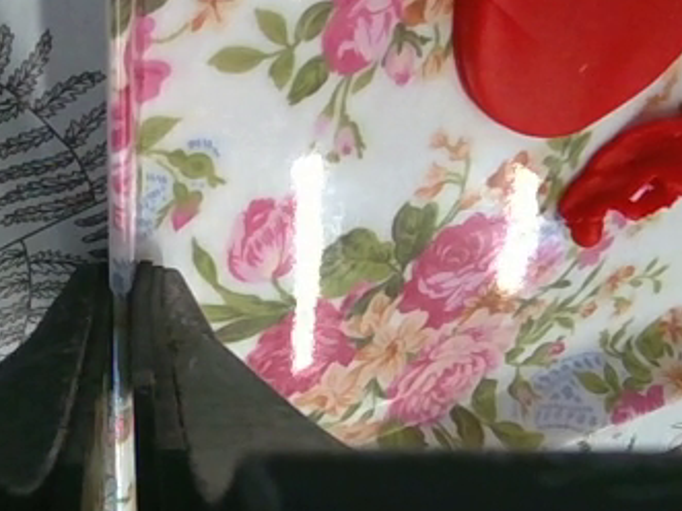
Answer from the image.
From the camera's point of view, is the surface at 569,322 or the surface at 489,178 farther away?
The surface at 569,322
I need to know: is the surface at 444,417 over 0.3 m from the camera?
No
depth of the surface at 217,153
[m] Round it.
0.14 m
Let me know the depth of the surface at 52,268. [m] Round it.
0.14 m
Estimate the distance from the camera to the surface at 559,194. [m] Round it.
0.20 m
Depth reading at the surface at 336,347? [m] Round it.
0.19 m
